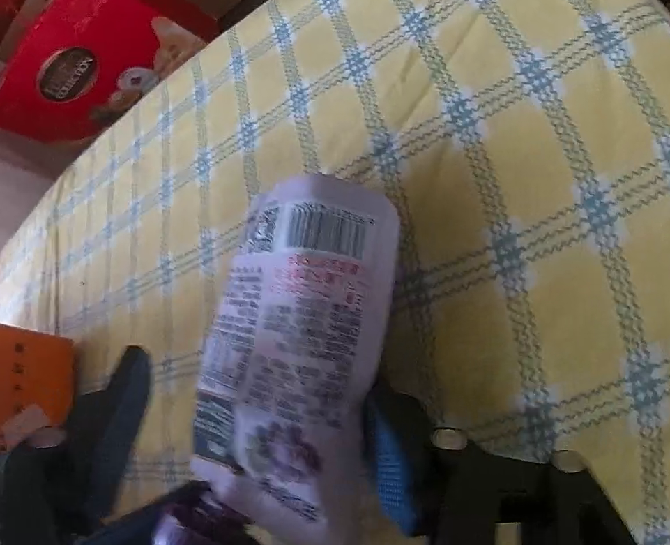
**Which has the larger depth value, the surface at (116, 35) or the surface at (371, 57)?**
surface at (116, 35)

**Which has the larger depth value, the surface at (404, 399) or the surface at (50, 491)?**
surface at (404, 399)

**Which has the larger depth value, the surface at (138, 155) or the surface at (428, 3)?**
surface at (138, 155)

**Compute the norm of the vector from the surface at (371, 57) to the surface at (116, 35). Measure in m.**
0.449

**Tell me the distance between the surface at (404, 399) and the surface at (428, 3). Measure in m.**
0.138

